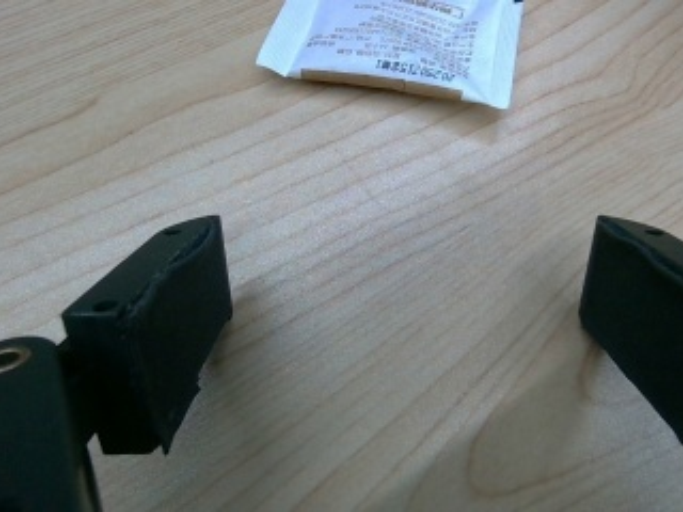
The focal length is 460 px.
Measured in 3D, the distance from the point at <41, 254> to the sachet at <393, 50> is 10.2 cm.
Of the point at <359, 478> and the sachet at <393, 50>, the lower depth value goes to the point at <359, 478>.
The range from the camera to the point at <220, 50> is 13.8 cm.
